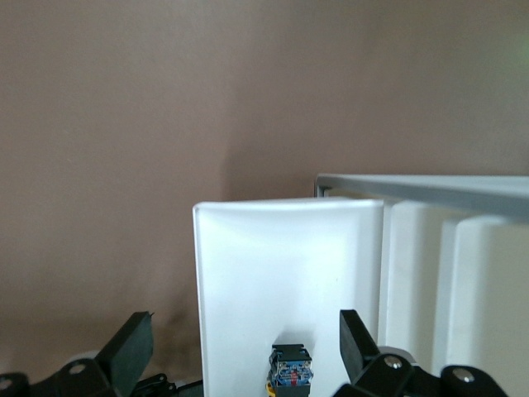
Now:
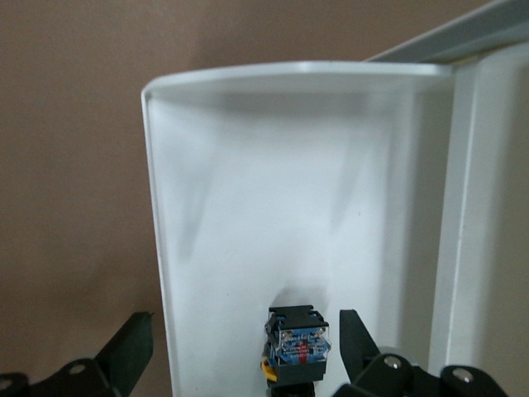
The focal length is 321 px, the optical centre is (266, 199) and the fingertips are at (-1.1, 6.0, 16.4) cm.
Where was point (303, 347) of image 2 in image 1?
[294, 374]
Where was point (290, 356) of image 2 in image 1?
[285, 380]
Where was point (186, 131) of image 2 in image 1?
[222, 230]
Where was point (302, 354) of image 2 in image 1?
[293, 379]
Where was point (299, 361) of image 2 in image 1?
[291, 384]
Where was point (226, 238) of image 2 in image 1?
[244, 296]
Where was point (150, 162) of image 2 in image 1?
[198, 249]
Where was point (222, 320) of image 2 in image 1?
[240, 353]
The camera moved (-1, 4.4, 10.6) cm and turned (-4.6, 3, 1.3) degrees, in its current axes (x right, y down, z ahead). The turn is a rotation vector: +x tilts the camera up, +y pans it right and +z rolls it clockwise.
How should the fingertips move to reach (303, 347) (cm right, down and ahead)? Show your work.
In image 1: (294, 374)
Lens distortion: small
Without the rotation = (294, 374) rotated by (4.6, -3, -1.3) degrees = (280, 341)
Parallax in x = 280 - 303 = -23 px
Pixels from centre = 280 - 266 = 14 px
Depth = (focal length × move right - pixels from centre × move ahead) / parallax = (321 × (-1) - 14 × 10.6) / (-23) = (-321 - 148.4) / (-23) = -469.4 / (-23) = 20.4 cm
Right of the camera = (x - centre x) × depth / focal length = (303 - 266) × 20.4 / 321 = 2.4 cm
Down from the camera = (y - centre y) × depth / focal length = (347 - 199) × 20.4 / 321 = 9.4 cm
Offset = (right, down, depth) - fingertips = (2.4, 9.4, 20.4) - (-1.1, 6.0, 16.4) = (3.5, 3.4, 4.0) cm
Is that point where the fingertips would close? no
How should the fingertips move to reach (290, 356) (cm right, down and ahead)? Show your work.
In image 1: (285, 380)
Lens distortion: small
Without the rotation = (285, 380) rotated by (4.6, -3, -1.3) degrees = (271, 347)
Parallax in x = 271 - 290 = -19 px
Pixels from centre = 271 - 266 = 5 px
Depth = (focal length × move right - pixels from centre × move ahead) / parallax = (321 × (-1) - 5 × 10.6) / (-19) = (-321 - 53) / (-19) = -374 / (-19) = 19.7 cm
Right of the camera = (x - centre x) × depth / focal length = (290 - 266) × 19.7 / 321 = 1.5 cm
Down from the camera = (y - centre y) × depth / focal length = (356 - 199) × 19.7 / 321 = 9.6 cm
Offset = (right, down, depth) - fingertips = (1.5, 9.6, 19.7) - (-1.1, 6.0, 16.4) = (2.6, 3.6, 3.3) cm
Is that point where the fingertips would close? no
